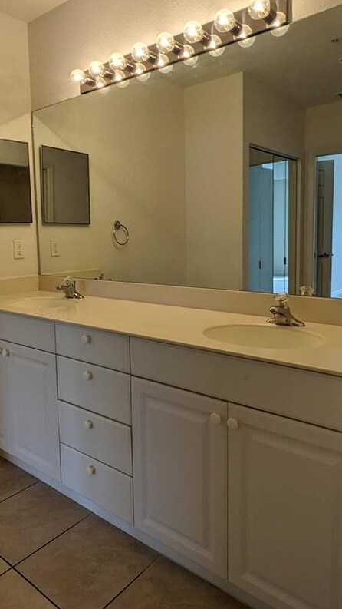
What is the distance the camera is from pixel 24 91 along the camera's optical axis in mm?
2319

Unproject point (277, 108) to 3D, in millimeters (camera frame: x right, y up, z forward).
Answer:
(414, 764, 1541)

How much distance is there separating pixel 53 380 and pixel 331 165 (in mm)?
1361

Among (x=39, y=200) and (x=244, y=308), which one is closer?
(x=244, y=308)

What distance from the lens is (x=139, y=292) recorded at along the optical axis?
2032 millimetres

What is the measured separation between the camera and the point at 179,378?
128cm

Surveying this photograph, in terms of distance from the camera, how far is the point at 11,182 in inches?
90.7

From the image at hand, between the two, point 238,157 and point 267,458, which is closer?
point 267,458

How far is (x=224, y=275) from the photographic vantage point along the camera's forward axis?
1.75 meters

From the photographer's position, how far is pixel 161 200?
1937 millimetres

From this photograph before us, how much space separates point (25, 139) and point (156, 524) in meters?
2.13

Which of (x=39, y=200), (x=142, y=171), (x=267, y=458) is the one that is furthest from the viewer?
(x=39, y=200)

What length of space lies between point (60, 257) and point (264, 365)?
1.64m

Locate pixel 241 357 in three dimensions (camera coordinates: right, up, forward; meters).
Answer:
(0.19, -0.14, 1.14)

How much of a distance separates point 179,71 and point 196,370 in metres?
1.34

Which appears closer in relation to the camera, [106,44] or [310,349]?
[310,349]

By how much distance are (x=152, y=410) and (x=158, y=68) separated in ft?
4.96

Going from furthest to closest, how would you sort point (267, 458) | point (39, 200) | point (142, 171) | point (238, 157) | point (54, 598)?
point (39, 200), point (142, 171), point (238, 157), point (54, 598), point (267, 458)

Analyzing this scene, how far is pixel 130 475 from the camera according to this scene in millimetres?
1481

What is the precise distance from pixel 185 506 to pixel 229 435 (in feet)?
1.07

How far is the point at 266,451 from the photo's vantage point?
3.75ft

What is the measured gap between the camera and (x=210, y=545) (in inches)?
51.6

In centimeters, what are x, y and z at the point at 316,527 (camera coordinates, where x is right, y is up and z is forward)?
(37, -56, 109)
